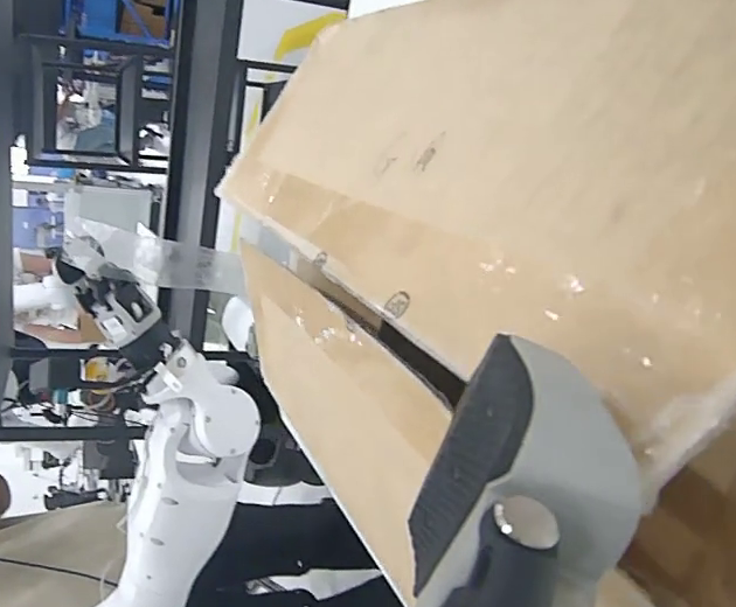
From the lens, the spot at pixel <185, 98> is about 106.8 centimetres away.
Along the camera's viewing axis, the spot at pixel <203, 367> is 55.6 centimetres out.
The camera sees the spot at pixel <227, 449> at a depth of 56.3 centimetres.
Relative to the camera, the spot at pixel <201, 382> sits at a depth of 54.8 centimetres.
